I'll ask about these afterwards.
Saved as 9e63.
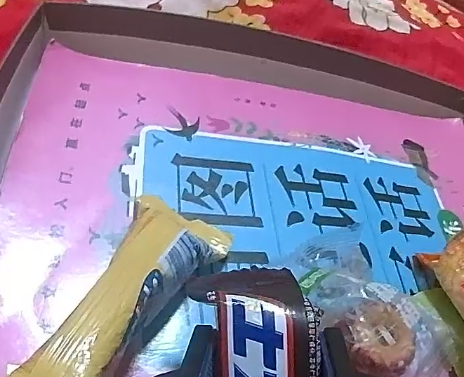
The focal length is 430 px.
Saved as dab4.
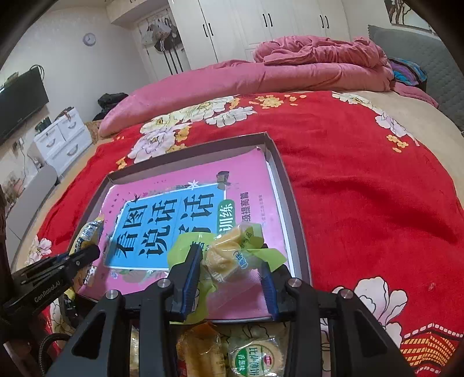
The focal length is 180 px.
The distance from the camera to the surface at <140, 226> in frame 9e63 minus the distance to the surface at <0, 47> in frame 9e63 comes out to -70 mm.
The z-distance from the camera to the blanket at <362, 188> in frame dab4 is 154 mm.
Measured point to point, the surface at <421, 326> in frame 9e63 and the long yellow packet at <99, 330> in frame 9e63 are 106 mm apart.
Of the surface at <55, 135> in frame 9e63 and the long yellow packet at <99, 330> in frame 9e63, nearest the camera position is the long yellow packet at <99, 330> in frame 9e63.
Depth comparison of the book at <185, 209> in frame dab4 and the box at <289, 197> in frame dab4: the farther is the book.
